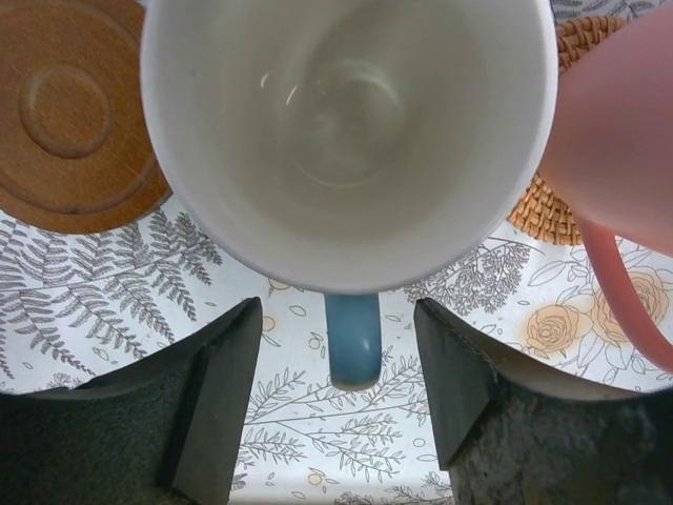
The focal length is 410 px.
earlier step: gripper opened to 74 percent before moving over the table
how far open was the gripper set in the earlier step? it was set to 74 percent open.
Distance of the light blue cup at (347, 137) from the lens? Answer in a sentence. The light blue cup at (347, 137) sits about 6.9 inches away.
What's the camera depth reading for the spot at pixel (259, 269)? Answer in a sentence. That's 3.4 inches.
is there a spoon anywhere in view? no, there's no spoon in view.
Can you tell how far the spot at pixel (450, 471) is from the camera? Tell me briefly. 4.3 inches.
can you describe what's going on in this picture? the camera looks down past two dark gripper fingers at an empty cup with a white inside and a blue handle. a pink cup sits on a woven coaster to the right, and a round brown wooden piece lies at the upper left. everything is on a white cloth or surface printed with leaves and flowers.
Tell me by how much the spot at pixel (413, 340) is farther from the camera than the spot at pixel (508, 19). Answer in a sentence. My estimate is 5.0 inches.
